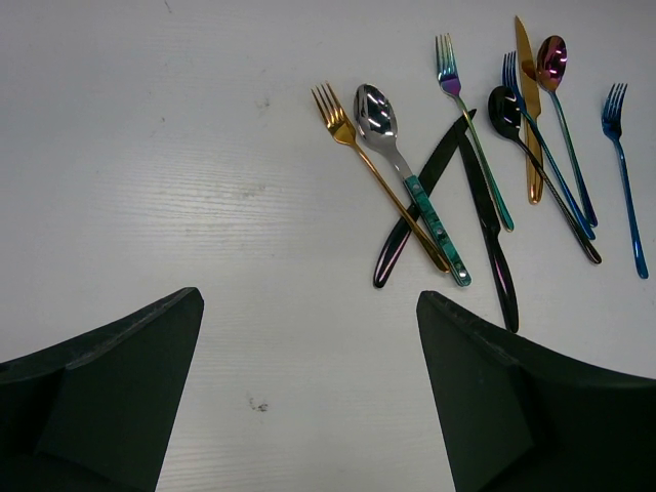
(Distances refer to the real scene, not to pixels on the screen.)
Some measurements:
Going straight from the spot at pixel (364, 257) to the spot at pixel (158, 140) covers 8.3 in.
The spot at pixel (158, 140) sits 13.9 in from the camera.
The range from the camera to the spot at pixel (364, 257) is 14.5 in.
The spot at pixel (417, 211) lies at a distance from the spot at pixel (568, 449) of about 13.0 in.
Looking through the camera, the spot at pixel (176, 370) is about 5.0 in away.
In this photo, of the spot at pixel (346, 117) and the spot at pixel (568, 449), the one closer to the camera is the spot at pixel (568, 449).
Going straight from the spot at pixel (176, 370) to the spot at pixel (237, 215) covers 9.5 in.
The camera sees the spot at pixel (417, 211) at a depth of 14.9 in.
